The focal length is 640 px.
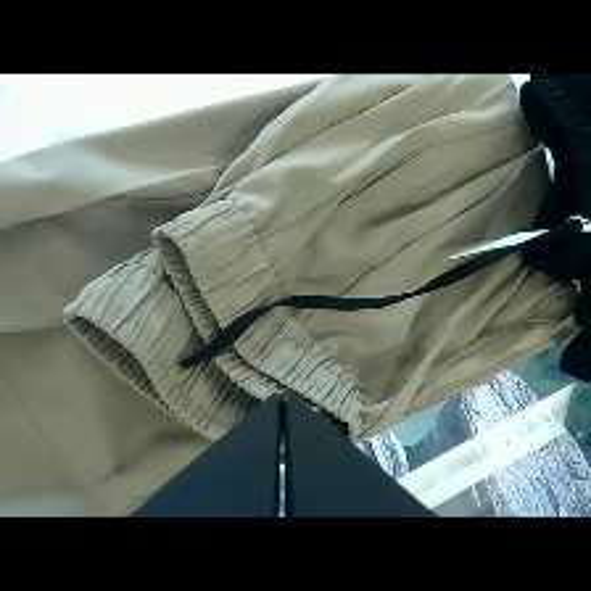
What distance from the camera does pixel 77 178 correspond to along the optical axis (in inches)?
15.29

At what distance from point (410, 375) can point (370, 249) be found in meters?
0.086

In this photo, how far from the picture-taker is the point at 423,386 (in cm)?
39.9

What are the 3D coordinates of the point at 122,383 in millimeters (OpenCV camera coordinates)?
(-92, 47, 382)

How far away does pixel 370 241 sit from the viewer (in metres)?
0.418

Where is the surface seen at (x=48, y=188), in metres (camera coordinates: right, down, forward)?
(-0.137, -0.071, 0.383)

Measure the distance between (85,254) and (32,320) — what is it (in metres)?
0.050

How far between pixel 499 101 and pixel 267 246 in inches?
8.42

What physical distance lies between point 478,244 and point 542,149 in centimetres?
8.8

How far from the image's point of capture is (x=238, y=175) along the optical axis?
400 mm

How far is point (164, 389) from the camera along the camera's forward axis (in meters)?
0.360

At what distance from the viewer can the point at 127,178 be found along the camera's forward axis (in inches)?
15.61

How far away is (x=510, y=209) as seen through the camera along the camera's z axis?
17.47 inches

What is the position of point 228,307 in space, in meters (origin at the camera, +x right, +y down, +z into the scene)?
(-0.027, 0.001, 0.367)

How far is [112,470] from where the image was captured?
0.375 m

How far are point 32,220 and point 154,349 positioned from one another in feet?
0.372

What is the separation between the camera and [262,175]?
0.390m

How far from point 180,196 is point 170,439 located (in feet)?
0.498
